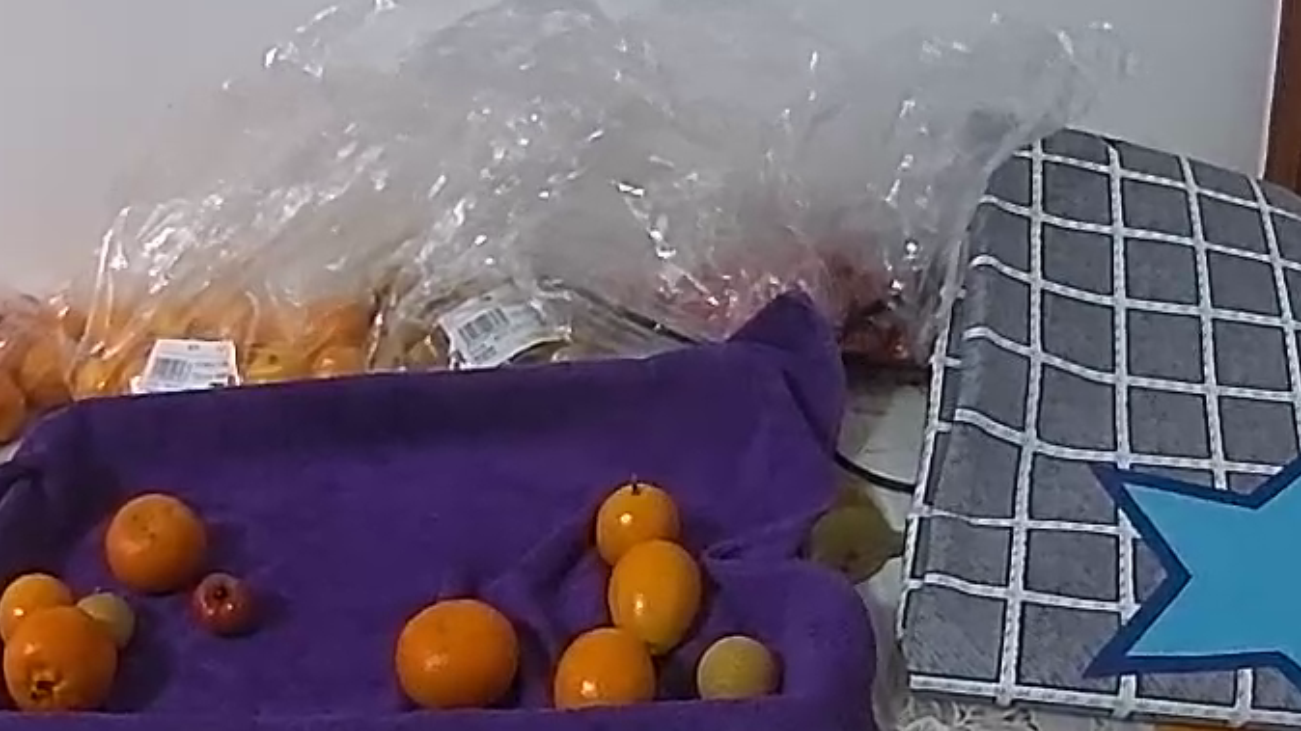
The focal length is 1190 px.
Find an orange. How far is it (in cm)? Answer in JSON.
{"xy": [452, 658], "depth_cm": 37.8}
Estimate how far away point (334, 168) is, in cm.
57.2
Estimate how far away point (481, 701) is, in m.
0.380
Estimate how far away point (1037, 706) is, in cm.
37.2
